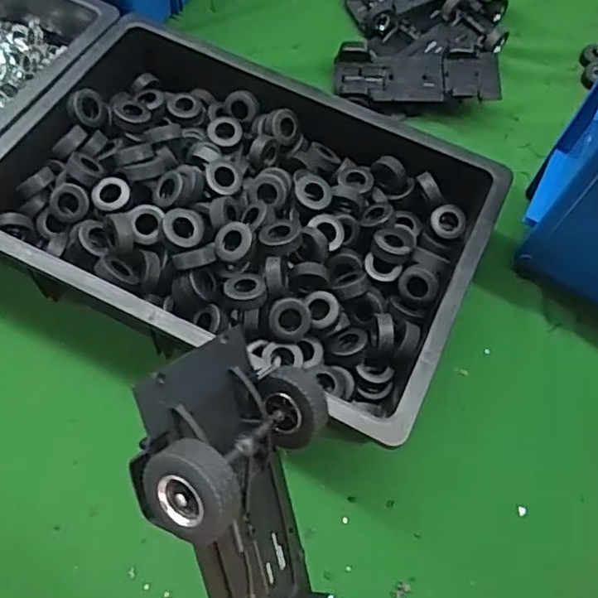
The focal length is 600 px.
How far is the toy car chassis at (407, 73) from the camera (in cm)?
72.8
